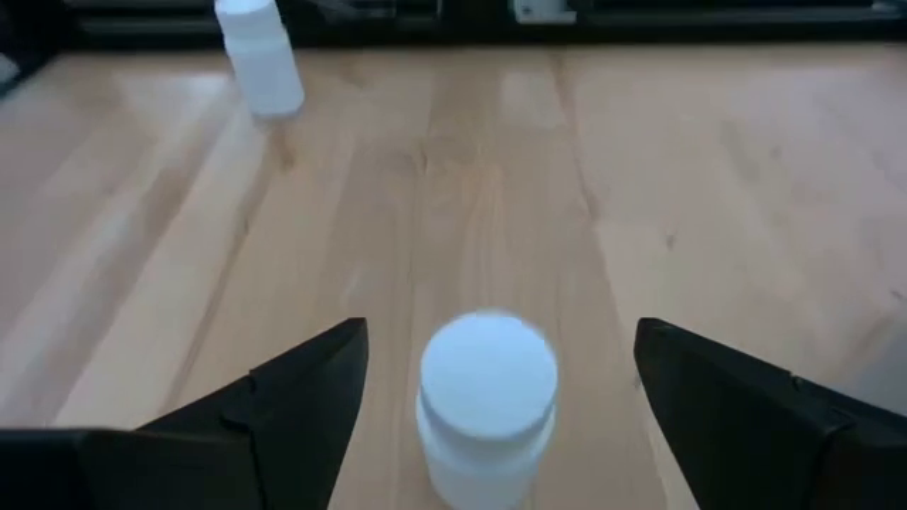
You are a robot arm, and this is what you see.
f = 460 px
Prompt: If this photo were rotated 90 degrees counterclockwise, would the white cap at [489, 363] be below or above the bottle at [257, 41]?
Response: Above

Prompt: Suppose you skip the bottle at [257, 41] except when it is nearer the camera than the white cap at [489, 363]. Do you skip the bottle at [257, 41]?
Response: Yes

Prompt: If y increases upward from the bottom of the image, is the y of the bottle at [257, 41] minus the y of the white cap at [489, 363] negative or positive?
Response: Positive

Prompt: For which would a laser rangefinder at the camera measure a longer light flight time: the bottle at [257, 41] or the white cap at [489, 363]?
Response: The bottle

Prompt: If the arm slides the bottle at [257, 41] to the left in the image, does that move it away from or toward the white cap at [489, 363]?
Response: Away from

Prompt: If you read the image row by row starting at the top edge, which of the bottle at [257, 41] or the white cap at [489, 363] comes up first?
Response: The bottle

